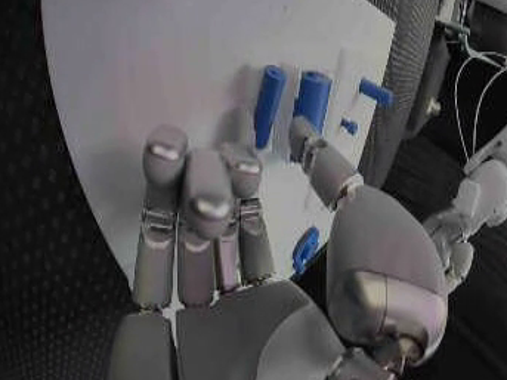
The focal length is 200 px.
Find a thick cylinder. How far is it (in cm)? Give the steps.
Pixel: (315, 96)
Edges: (297, 97), (328, 105)
Span in the image = √((328 − 297)² + (105 − 97)²) = 32 px
True span ≈ 2.4 cm
Depth = focal length × true span ÷ span in the image = 200 × 2.4 ÷ 32 = 15.0 cm
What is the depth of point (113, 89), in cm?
7.6
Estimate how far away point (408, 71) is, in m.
0.392
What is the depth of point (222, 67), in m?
0.113
